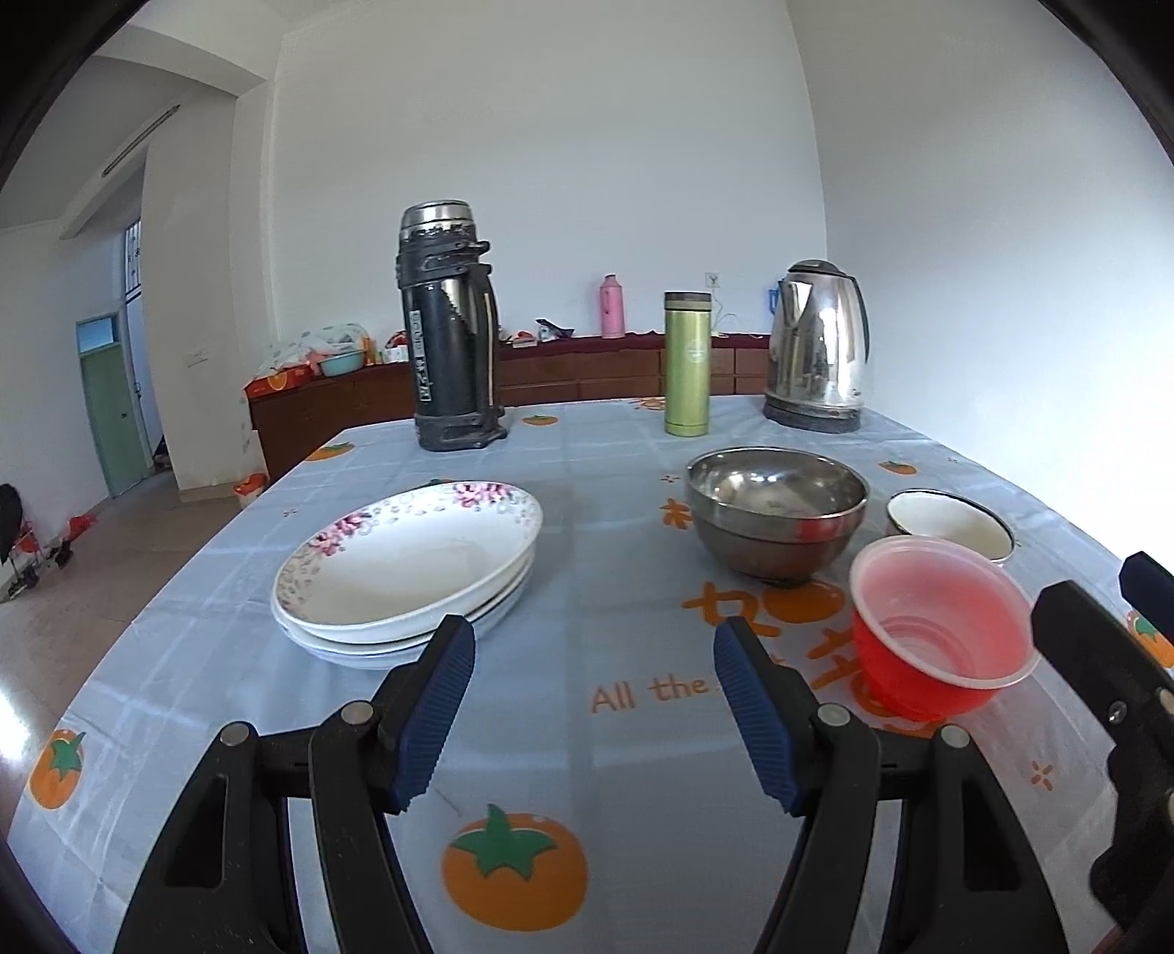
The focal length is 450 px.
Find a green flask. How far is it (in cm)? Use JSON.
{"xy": [688, 364], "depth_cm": 53.3}
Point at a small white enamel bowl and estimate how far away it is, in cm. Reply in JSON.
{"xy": [949, 523], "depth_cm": 27.0}
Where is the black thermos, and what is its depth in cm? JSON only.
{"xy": [450, 331], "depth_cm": 50.8}
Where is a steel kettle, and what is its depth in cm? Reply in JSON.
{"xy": [817, 346], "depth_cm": 55.3}
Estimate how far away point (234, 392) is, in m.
2.416
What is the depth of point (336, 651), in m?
0.185
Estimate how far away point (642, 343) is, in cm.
224.0
